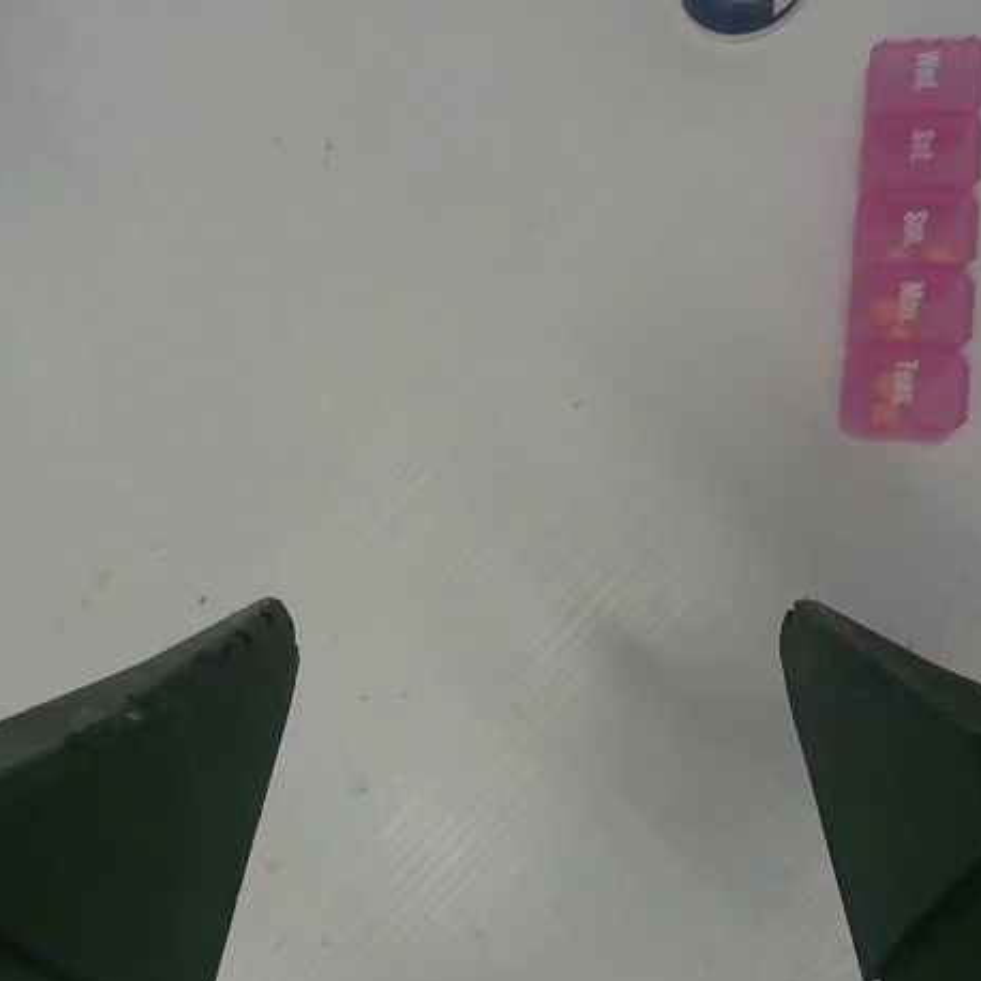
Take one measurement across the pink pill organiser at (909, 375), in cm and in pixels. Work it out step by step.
True size ~ 4.0 cm
Opposite edges: (855, 235), (977, 242)
Size in the image = sqrt((977 - 855)**2 + (242 - 235)**2) = 122 px
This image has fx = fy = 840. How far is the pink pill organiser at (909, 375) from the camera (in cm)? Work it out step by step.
Distance from the camera = focal length * true size / size in the image = 840 * 4.0 / 122 = 27.5 cm
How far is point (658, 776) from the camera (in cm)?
29.8
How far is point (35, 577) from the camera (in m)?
0.377
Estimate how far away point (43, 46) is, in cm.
42.6
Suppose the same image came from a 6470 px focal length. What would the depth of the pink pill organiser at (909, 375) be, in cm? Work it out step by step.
Distance from the camera = focal length * true size / size in the image = 6470 * 4.0 / 122 = 212.1 cm
